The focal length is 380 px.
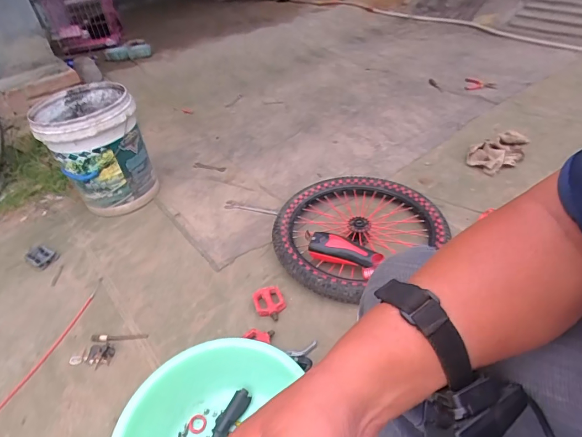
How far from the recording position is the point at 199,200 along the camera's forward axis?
54.28 inches

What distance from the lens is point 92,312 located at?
3.314 ft

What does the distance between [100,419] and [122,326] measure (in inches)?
9.19

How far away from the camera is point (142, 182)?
129.0 cm

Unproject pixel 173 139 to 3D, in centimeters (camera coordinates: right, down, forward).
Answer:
(-56.4, -37.9, 181.1)

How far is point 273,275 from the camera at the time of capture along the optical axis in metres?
1.087

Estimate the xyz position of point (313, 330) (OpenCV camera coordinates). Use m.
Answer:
(0.053, 0.267, 0.905)

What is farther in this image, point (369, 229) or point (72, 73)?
point (72, 73)

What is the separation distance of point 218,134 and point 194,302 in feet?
3.481

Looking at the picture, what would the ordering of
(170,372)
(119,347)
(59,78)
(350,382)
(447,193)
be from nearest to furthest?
(350,382)
(170,372)
(119,347)
(447,193)
(59,78)

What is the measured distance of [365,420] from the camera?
0.244 metres

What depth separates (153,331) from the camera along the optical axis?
0.951 metres

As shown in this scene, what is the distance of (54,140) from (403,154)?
1.150m

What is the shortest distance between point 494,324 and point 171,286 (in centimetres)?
93.6

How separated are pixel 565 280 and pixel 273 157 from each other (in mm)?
1323

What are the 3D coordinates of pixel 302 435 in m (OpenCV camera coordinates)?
(0.006, 0.120, 0.211)

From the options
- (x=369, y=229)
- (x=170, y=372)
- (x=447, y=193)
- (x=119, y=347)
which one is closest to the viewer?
(x=170, y=372)

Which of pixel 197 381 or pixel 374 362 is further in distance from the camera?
pixel 197 381

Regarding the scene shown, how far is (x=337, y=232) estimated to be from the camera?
3.511 ft

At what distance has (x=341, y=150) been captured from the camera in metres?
1.499

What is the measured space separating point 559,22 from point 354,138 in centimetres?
101.9

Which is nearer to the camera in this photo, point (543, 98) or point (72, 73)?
point (543, 98)

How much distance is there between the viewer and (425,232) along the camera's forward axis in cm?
106.9
